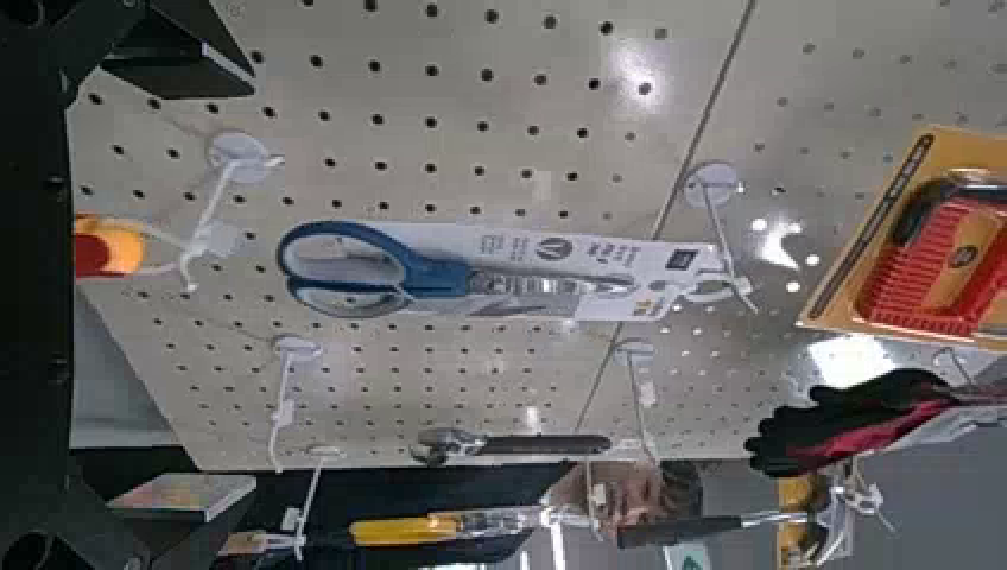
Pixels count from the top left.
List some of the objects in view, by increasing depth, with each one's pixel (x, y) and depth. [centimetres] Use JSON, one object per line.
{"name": "orange and yellow handle", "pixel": [100, 248], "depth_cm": 22.5}
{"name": "blue-handled scissors", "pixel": [340, 288], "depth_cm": 24.7}
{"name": "red and black tool", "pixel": [922, 243], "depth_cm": 26.1}
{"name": "white pegboard hook", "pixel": [241, 157], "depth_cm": 29.0}
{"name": "white pegboard hook", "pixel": [711, 186], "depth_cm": 32.8}
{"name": "black and red glove", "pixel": [872, 414], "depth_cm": 39.4}
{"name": "white pegboard hook", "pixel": [293, 350], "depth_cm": 41.3}
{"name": "white pegboard hook", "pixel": [635, 352], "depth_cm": 44.9}
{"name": "white pegboard hook", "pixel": [295, 518], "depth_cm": 48.9}
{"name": "white pegboard hook", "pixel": [865, 499], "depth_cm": 56.7}

